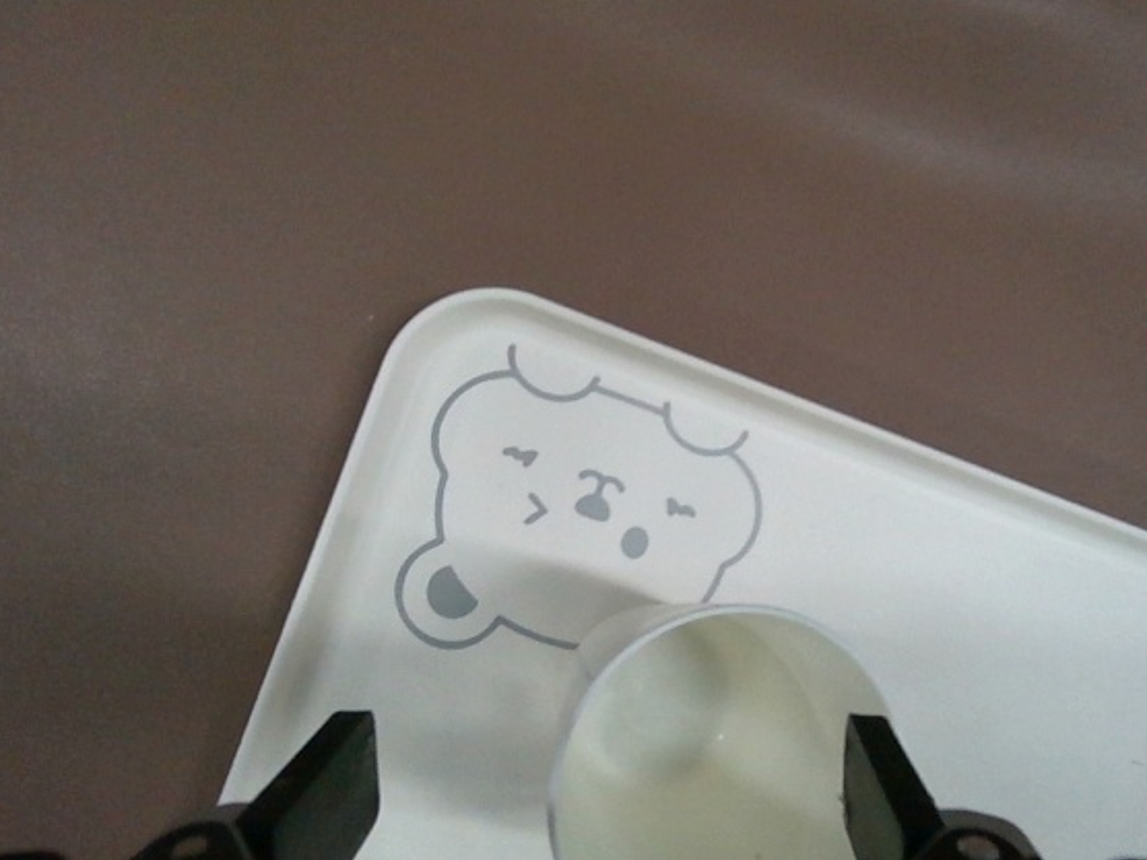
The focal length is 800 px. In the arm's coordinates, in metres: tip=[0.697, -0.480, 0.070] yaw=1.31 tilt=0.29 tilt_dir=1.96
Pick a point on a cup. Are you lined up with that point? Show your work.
Cup: at (706, 778)
Where the gripper would land: (573, 694)
Gap right in the image: about 0.038 m
Gap up in the image: about -0.026 m
Image right, in the arm's axes = (cos(yaw), sin(yaw)) = (cos(1.31), sin(1.31)) = (0.258, 0.966)
Image up, in the arm's axes = (-sin(yaw), cos(yaw)) = (-0.966, 0.258)
Move = gap right * image right + gap up * image up = 0.038 * (0.258, 0.966) + (-0.026) * (-0.966, 0.258) = (0.035, 0.030) m
Target = tip + move = (0.697, -0.480) + (0.035, 0.030) = (0.732, -0.450) m
Length of the move = sqrt(0.035^2 + 0.030^2) = 0.046 m
Lined up (within 0.02 m)? 0.046 >= 0.02, so no
